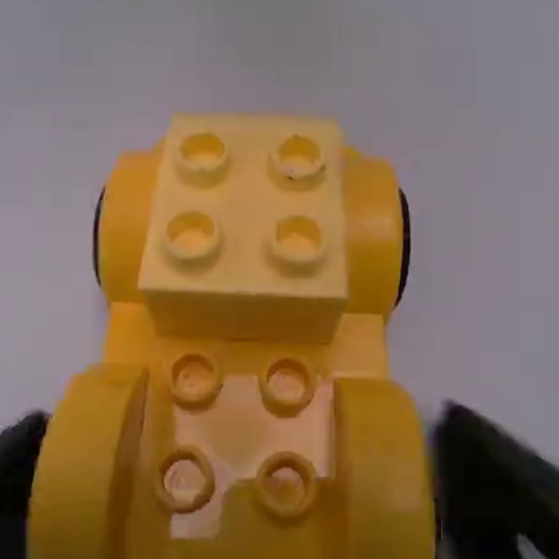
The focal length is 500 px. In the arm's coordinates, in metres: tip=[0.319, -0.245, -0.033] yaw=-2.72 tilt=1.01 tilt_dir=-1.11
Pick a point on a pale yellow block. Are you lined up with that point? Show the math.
Pale yellow block: pixel (242, 216)
Spot straight below the gripper: (249, 437)
Error right in the picture ≈ 0.002 m
Error up in the picture ≈ 0.029 m
Picture right, in the arm's axes = (cos(yaw), sin(yaw)) = (cos(-2.72), sin(-2.72)) = (-0.912, -0.409)
Picture up, in the arm's axes = (-sin(yaw), cos(yaw)) = (0.409, -0.912)
Move = error right × picture right + error up × picture up = 0.002 × (-0.912, -0.409) + 0.029 × (0.409, -0.912) = (0.010, -0.027) m
New position = tip + move = (0.319, -0.245) + (0.010, -0.027) = (0.329, -0.272) m
Distance to move = √(0.010² + (-0.027)²) = 0.029 m
Lined up (within 0.02 m)? 0.029 ≥ 0.02, so no
